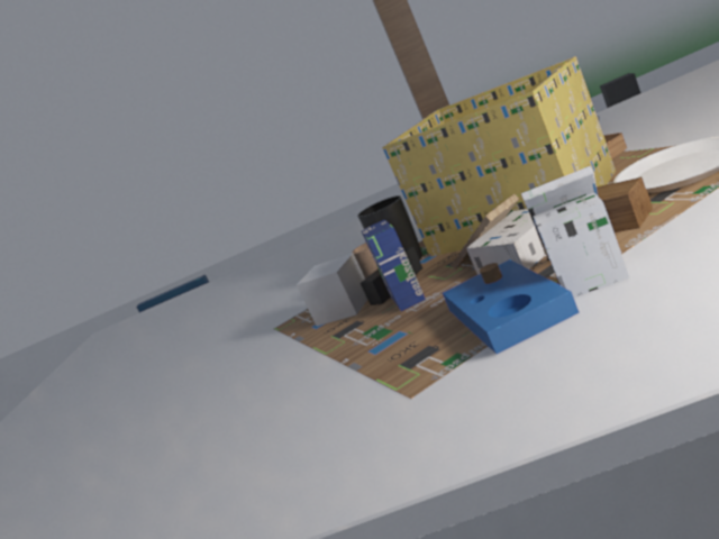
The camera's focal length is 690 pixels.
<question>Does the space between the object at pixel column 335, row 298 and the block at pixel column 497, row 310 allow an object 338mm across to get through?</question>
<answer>no</answer>
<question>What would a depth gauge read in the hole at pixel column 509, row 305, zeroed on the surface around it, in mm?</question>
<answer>12</answer>
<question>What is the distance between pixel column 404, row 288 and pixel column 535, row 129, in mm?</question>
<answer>234</answer>
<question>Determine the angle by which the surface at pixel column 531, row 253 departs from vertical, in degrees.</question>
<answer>0</answer>
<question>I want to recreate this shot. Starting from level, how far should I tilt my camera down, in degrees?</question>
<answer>15</answer>
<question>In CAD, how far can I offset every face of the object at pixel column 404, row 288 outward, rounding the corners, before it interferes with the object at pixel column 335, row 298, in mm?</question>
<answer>44</answer>
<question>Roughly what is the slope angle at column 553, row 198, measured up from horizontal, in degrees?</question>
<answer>44</answer>
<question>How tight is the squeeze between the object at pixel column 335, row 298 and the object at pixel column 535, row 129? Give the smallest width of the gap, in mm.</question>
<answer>101</answer>
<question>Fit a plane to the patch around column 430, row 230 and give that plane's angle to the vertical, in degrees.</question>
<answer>0</answer>
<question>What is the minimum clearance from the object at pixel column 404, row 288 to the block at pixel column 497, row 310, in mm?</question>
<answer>65</answer>
